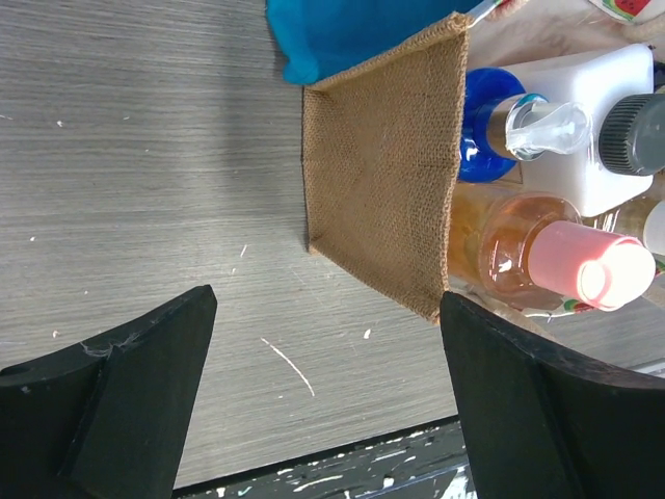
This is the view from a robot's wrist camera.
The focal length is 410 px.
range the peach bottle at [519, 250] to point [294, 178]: 17.6 cm
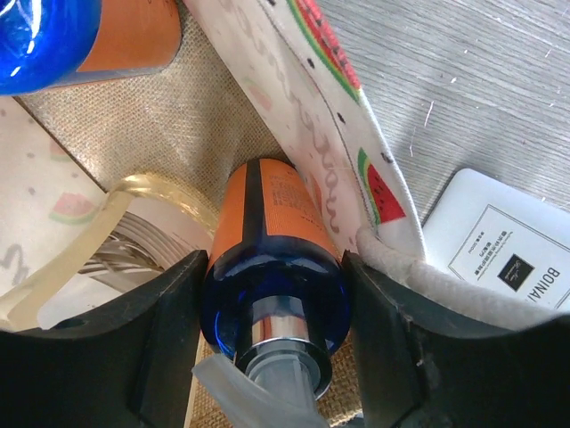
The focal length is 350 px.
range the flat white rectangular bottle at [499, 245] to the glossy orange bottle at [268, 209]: 13.8 cm
